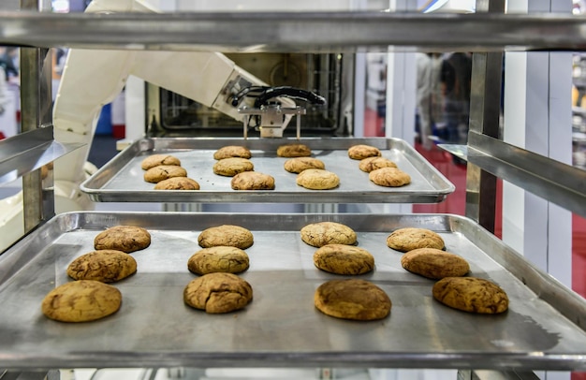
Q: Determine whether the stainless steel tray at [269, 163] or the golden brown cookie at [81, 301] is larger by longest dimension.
(A) the golden brown cookie
(B) the stainless steel tray
A: (B)
Q: What's the distance between the golden brown cookie at [81, 301] and the stainless steel tray at [269, 163]?
(A) 1.12 m
(B) 0.56 m
(C) 0.27 m
A: (B)
Q: What's the camera's distance to the golden brown cookie at [81, 301]?
(A) 1.47 m
(B) 0.47 m
(C) 0.69 m
(D) 1.01 m
A: (D)
Q: What is the distance between the camera and the stainless steel tray at [269, 163]?
(A) 1.50 m
(B) 2.89 m
A: (A)
